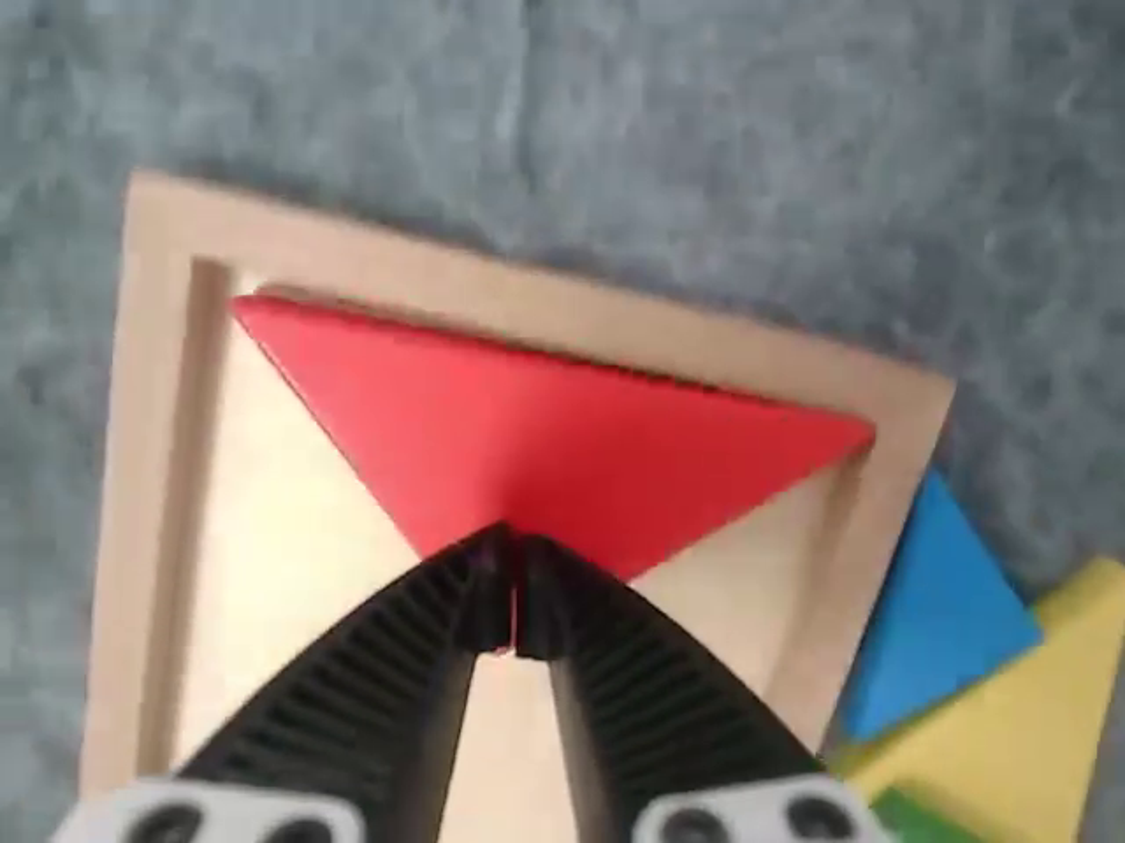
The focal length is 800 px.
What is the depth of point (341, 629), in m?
0.10
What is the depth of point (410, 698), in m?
0.09
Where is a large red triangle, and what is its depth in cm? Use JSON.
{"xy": [547, 431], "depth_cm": 11.3}
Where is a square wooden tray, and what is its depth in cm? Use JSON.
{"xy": [529, 304], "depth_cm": 11.0}
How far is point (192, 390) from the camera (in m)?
0.12
